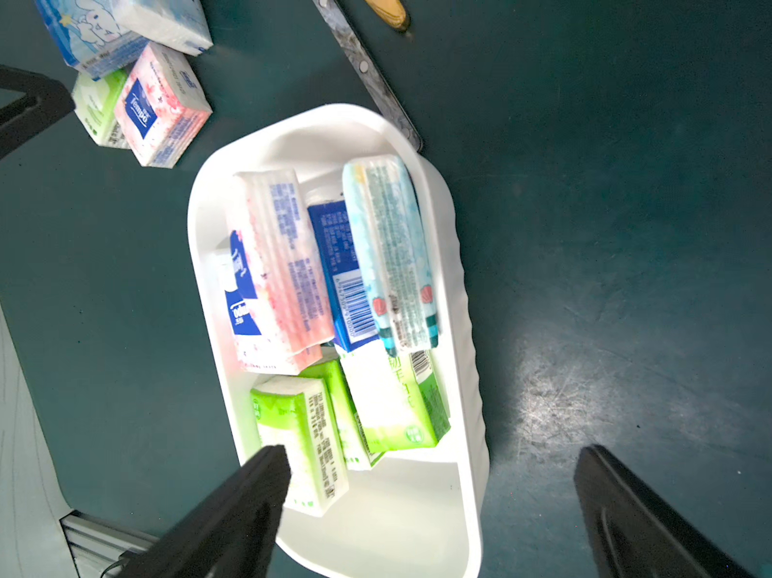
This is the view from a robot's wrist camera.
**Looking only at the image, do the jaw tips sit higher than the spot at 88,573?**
Yes.

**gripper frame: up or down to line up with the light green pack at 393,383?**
Down.

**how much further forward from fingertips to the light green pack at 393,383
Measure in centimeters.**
About 9.0 centimeters.

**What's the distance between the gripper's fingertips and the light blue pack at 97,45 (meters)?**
About 0.362 meters.

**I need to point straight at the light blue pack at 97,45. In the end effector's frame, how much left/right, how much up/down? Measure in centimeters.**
Left by 25.0 centimeters and up by 12.9 centimeters.

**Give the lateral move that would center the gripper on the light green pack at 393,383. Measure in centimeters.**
Left by 2.3 centimeters.

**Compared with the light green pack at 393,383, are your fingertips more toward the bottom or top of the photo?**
Bottom.

